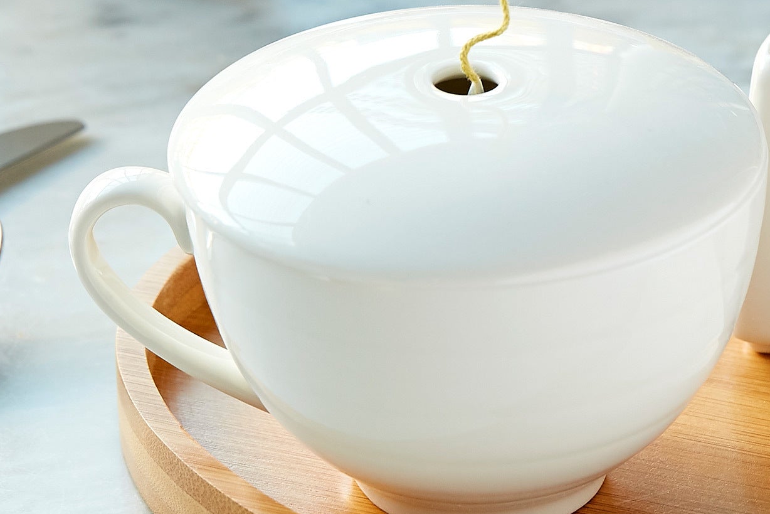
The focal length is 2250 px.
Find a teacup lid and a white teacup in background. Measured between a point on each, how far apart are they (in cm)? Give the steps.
Teacup lid: pixel (463, 159), depth ≈ 37.7 cm
White teacup in background: pixel (456, 251), depth ≈ 36.6 cm
Difference in the image plane ≈ 1.6 cm
Depth difference = 37.7 − 36.6 = 1.1 cm
Distance = √(difference in the image plane² + depth difference²) = √(1.6² + 1.1²) = 1.9 cm
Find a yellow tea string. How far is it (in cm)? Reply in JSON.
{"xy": [479, 39], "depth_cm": 40.5}
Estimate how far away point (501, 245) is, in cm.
36.6
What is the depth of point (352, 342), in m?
0.38
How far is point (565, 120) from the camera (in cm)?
38.6
